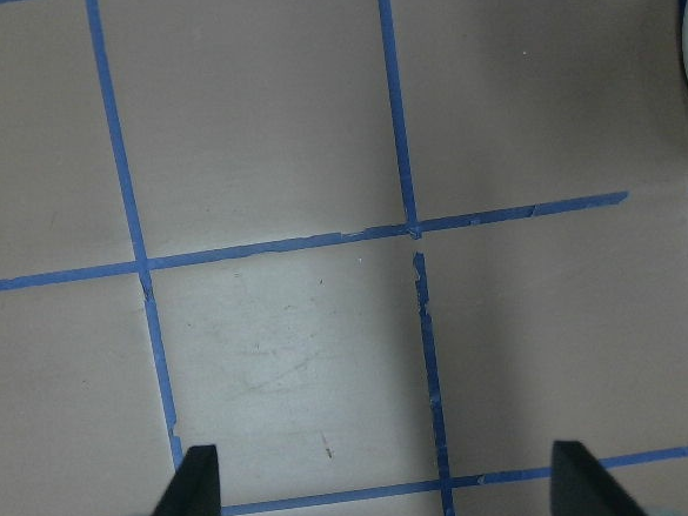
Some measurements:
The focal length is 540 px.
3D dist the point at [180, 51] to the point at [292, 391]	0.310 metres
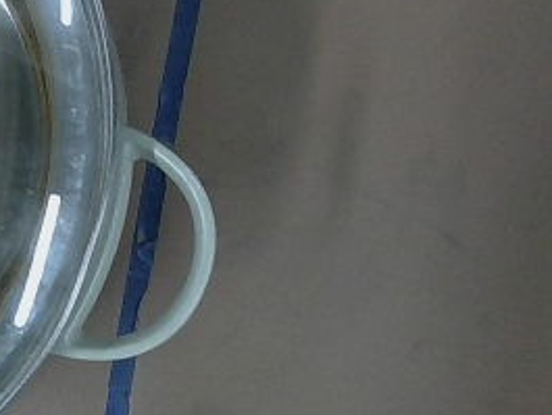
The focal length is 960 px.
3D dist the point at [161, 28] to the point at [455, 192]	0.143 metres
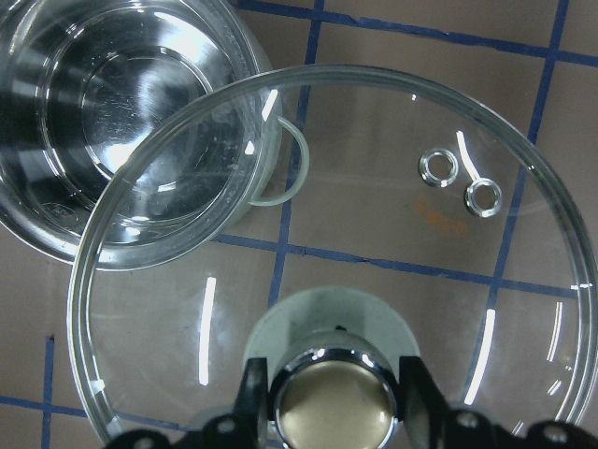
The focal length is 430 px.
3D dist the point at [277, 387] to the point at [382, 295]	0.350 metres
